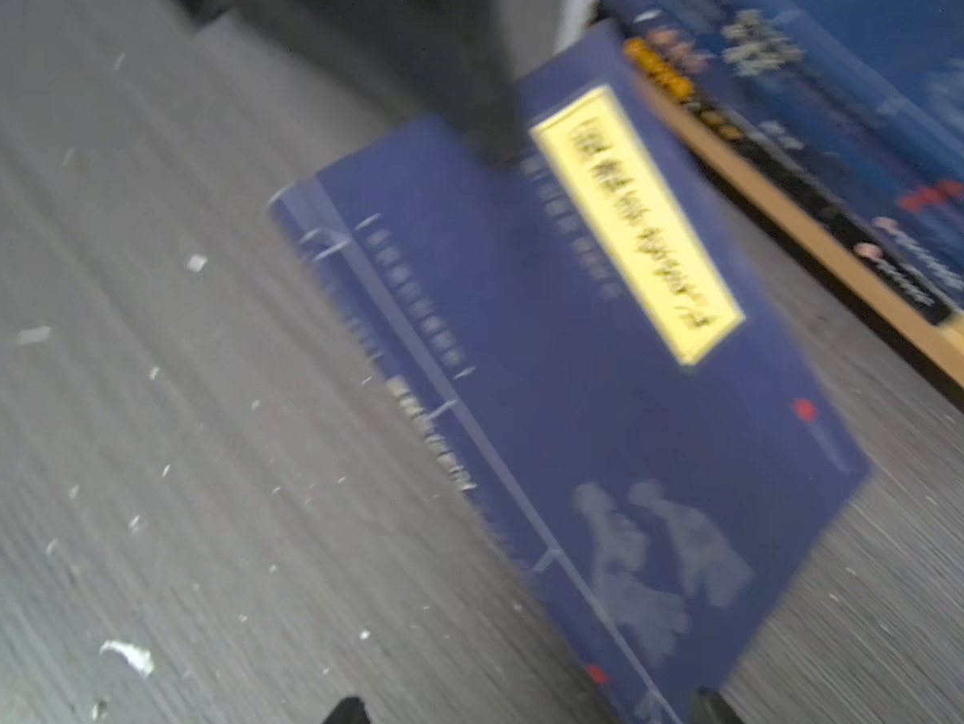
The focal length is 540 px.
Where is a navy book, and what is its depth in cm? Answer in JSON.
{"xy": [562, 317], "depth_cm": 16.8}
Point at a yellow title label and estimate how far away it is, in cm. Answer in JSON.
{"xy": [589, 142], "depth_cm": 18.3}
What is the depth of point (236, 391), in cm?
19.8
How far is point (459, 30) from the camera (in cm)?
15.3
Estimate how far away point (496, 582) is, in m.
0.19
